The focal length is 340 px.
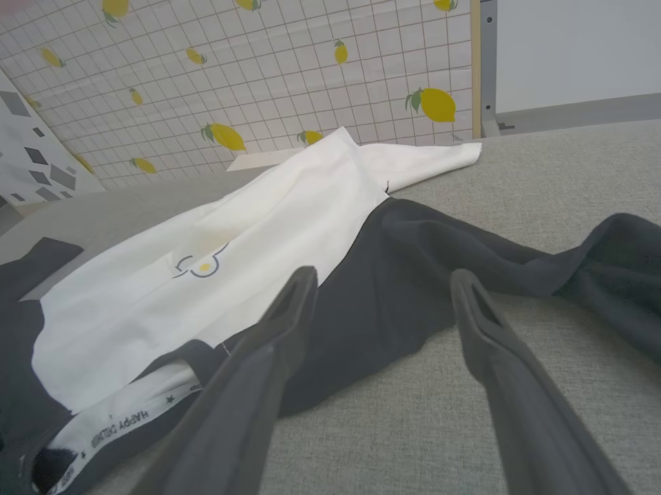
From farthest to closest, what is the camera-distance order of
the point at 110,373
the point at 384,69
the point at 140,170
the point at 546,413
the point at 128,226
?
the point at 140,170, the point at 384,69, the point at 128,226, the point at 110,373, the point at 546,413

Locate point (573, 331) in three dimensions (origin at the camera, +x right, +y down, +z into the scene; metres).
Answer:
(0.135, 0.047, 0.174)

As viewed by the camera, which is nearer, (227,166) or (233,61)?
(233,61)

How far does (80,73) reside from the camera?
91.3 centimetres

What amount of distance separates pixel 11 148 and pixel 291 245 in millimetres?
1365

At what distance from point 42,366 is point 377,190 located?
283 millimetres

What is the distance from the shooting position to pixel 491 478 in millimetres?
143

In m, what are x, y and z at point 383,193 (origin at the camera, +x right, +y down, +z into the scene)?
(0.047, -0.047, 0.294)

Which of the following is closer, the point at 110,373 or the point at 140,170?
the point at 110,373

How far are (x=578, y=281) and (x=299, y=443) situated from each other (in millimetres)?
173

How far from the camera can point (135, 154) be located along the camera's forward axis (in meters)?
1.070

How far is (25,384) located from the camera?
252mm

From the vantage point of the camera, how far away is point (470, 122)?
2.442ft

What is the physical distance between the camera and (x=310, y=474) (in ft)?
0.541

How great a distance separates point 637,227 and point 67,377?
369 mm

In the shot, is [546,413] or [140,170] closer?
[546,413]

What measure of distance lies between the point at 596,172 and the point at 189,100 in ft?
3.011

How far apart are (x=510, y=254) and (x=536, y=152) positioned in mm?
150

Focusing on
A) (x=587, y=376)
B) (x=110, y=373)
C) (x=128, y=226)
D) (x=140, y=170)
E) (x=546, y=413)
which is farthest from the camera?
(x=140, y=170)

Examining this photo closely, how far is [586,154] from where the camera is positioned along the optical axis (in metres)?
0.274

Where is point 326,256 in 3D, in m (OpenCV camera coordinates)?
(-0.002, 0.007, 0.261)

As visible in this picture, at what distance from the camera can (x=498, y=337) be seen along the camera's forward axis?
0.253ft

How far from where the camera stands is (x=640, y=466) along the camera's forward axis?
12.9cm
